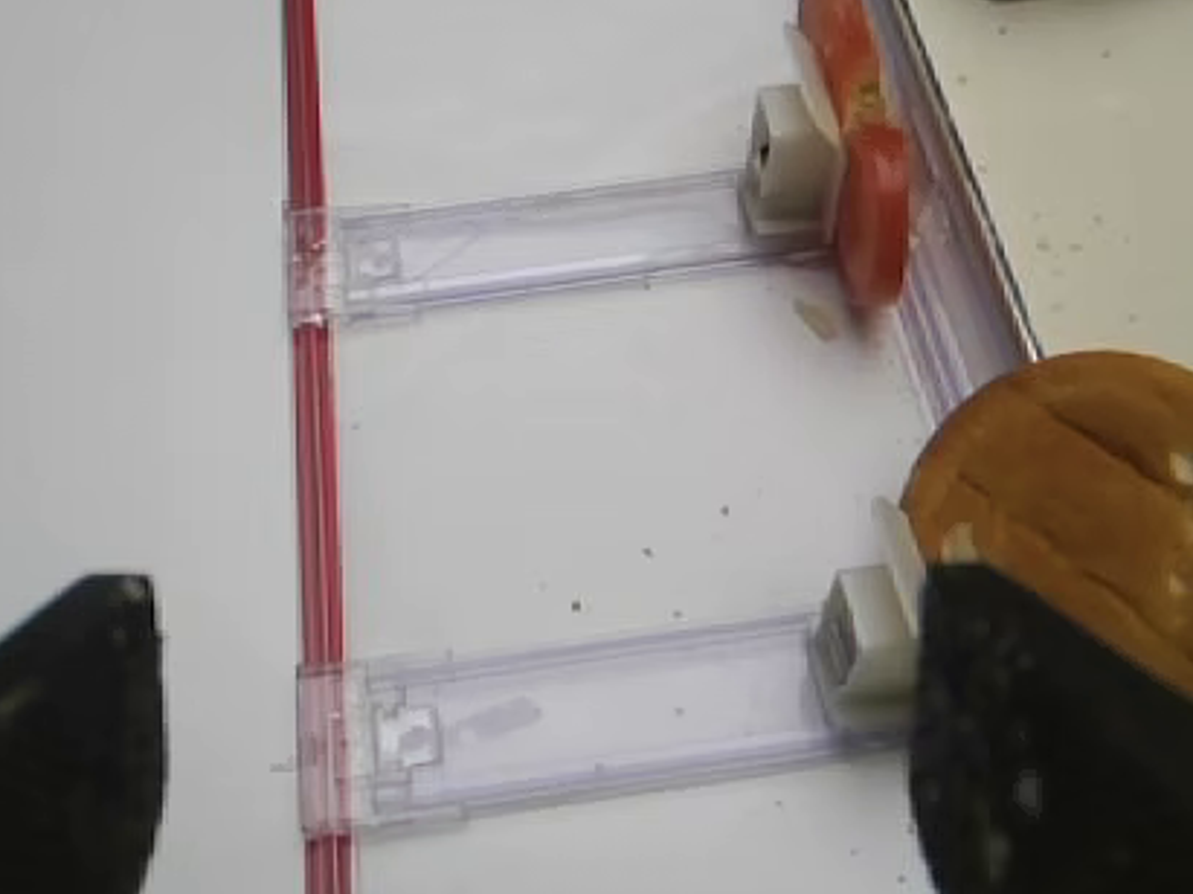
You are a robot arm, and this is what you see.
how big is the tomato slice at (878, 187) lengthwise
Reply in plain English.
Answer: I make the tomato slice at (878, 187) about 0.045 m.
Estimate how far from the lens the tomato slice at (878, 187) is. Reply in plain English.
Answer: Looks like 0.345 m.
